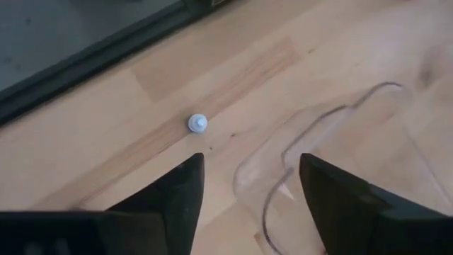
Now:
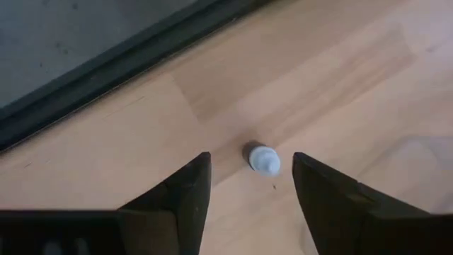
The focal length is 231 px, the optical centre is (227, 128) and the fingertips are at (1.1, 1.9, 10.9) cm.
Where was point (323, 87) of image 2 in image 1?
[240, 77]
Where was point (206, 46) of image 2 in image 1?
[155, 48]
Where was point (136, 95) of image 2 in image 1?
[103, 85]
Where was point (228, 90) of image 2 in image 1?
[173, 80]
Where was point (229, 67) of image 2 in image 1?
[173, 64]
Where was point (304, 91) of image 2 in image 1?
[227, 80]
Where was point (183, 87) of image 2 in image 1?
[140, 78]
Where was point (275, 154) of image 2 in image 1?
[206, 121]
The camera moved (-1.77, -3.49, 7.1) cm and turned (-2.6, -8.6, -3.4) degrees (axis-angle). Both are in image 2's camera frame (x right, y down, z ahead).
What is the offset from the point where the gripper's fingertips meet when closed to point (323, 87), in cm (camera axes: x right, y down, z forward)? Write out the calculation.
Same point in image 1: (240, 77)
Lens distortion: small
Corrected for the turn = (240, 77) rotated by (2.6, 8.6, 3.4) degrees = (279, 67)
Parallax in x = 279 - 323 = -44 px
Pixels from centre = 279 - 227 = 52 px
Depth = (focal length × move right - pixels from centre × move ahead) / parallax = (231 × (-1.77) - 52 × 7.1) / (-44) = (-408.87 - 369.2) / (-44) = -778.07 / (-44) = 17.7 cm
Right of the camera = (x - centre x) × depth / focal length = (323 - 227) × 17.7 / 231 = 7.4 cm
Down from the camera = (y - centre y) × depth / focal length = (87 - 128) × 17.7 / 231 = -3.1 cm
Offset = (right, down, depth) - fingertips = (7.4, -3.1, 17.7) - (1.1, 1.9, 10.9) = (6.3, -5.0, 6.8) cm
Would closing now pinch that exact spot? no
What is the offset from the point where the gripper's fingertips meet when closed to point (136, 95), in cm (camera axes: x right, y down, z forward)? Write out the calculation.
Same point in image 1: (103, 85)
Lens distortion: small
Corrected for the turn = (103, 85) rotated by (2.6, 8.6, 3.4) degrees = (146, 71)
Parallax in y = 71 - 95 = -24 px
Pixels from centre = 71 - 128 = -57 px
Depth = (focal length × move down - pixels from centre × move ahead) / parallax = (231 × (-3.49) - (-57) × 7.1) / (-24) = (-806.19 - (-404.7)) / (-24) = -401.49 / (-24) = 16.7 cm
Right of the camera = (x - centre x) × depth / focal length = (136 - 227) × 16.7 / 231 = -6.6 cm
Down from the camera = (y - centre y) × depth / focal length = (95 - 128) × 16.7 / 231 = -2.4 cm
Offset = (right, down, depth) - fingertips = (-6.6, -2.4, 16.7) - (1.1, 1.9, 10.9) = (-7.7, -4.3, 5.8) cm
Would closing now pinch that exact spot? no
